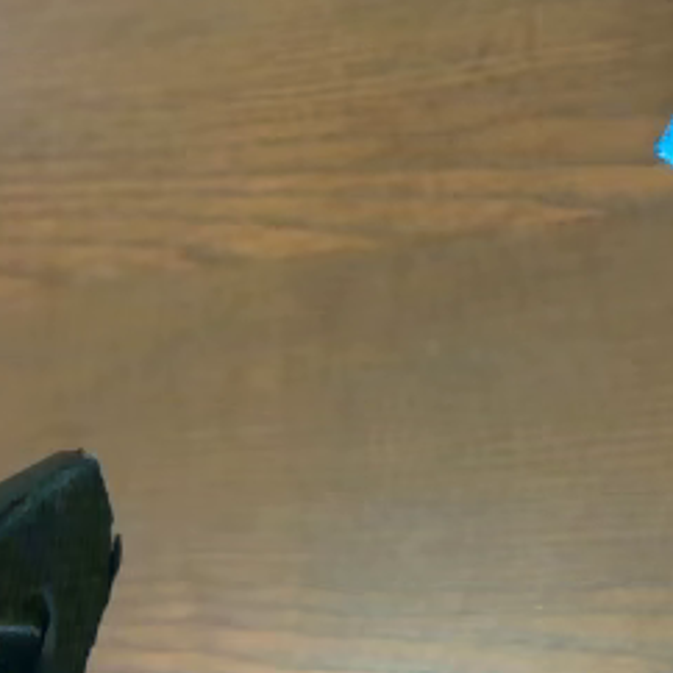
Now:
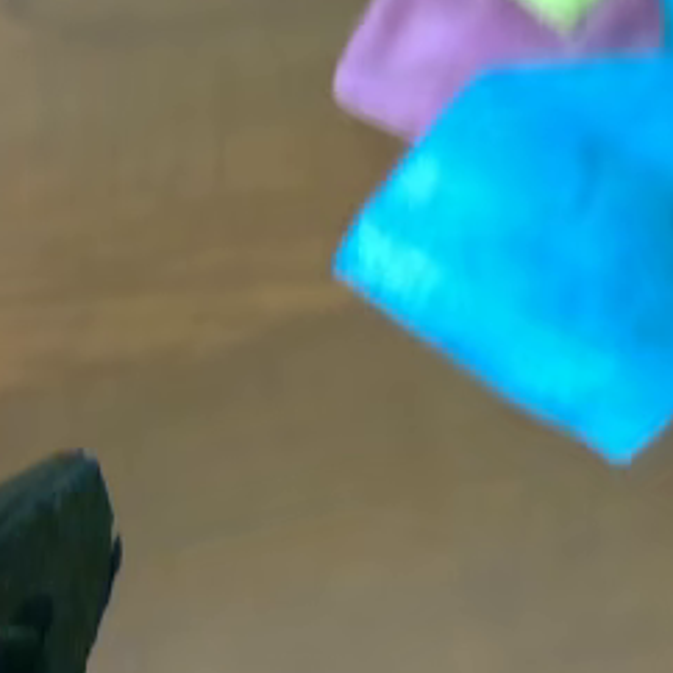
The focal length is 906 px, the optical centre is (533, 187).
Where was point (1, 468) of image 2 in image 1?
[336, 333]
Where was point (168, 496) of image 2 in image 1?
[498, 376]
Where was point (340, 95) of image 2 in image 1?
out of view
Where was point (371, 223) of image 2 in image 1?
out of view
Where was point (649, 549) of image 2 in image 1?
out of view
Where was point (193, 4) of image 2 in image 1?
out of view
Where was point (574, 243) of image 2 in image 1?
out of view
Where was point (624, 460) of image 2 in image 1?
out of view
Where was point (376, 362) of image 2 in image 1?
out of view
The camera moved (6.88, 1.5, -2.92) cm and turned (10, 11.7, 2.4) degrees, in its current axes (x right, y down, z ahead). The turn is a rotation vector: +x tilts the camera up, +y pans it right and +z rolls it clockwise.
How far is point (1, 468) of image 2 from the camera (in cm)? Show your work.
Same point in image 1: (336, 333)
Lens distortion: too large to triangulate
Depth by eye ≈ 38.9 cm
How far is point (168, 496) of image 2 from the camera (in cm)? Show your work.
Same point in image 1: (498, 376)
Lens distortion: small
Without the rotation = (498, 376) rotated by (-10, -11.7, -2.4) degrees = (313, 564)
Shift in x = 313 - 168 = 145 px
Pixels from centre = 313 - 533 = -220 px
Depth = (focal length × move right - pixels from centre × move ahead) / shift = (906 × 6.88 - (-220) × (-2.92)) / 145 = (6233.28 - 642.4) / 145 = 5590.88 / 145 = 38.6 cm
